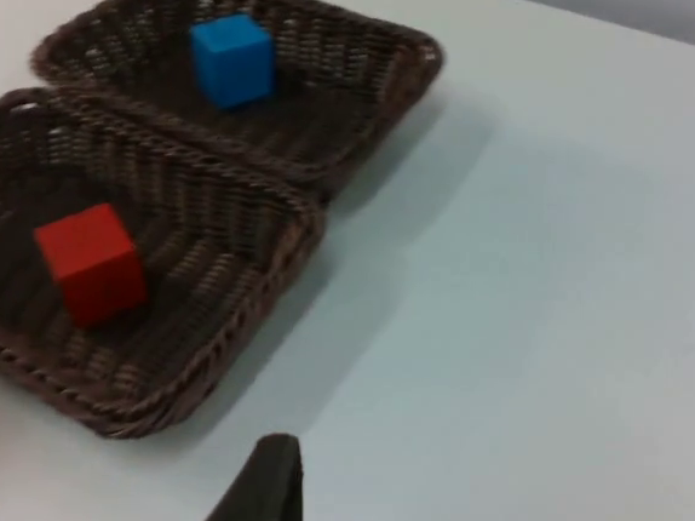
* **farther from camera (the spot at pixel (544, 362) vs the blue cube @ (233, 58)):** The blue cube @ (233, 58)
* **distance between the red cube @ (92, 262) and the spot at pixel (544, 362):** 11.1 inches
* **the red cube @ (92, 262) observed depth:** 17.4 inches
